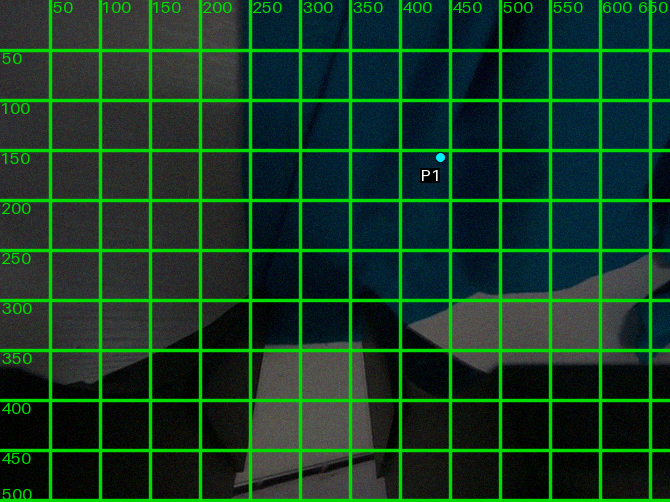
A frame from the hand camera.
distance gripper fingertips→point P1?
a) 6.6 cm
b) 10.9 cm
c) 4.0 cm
a
